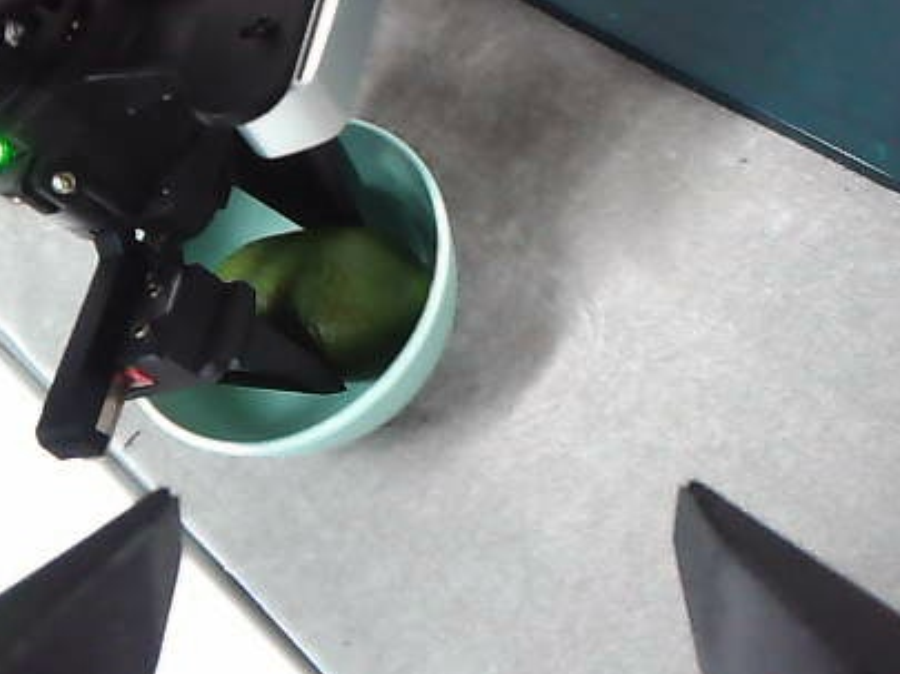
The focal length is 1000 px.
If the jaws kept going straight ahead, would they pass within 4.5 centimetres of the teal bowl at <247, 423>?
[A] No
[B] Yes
A
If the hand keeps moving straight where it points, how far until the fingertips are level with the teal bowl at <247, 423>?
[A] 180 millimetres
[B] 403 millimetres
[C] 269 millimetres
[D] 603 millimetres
A
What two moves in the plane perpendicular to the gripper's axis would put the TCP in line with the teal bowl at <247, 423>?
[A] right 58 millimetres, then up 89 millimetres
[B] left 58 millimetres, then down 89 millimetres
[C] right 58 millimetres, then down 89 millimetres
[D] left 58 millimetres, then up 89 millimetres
B
